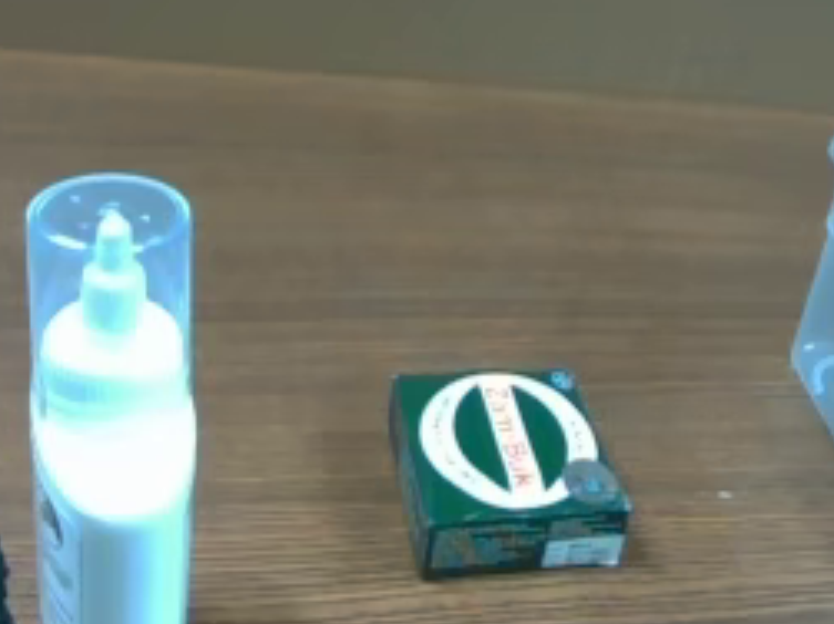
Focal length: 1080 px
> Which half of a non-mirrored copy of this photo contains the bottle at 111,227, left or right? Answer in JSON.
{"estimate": "left"}
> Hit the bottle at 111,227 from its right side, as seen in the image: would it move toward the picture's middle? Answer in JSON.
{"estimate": "no"}
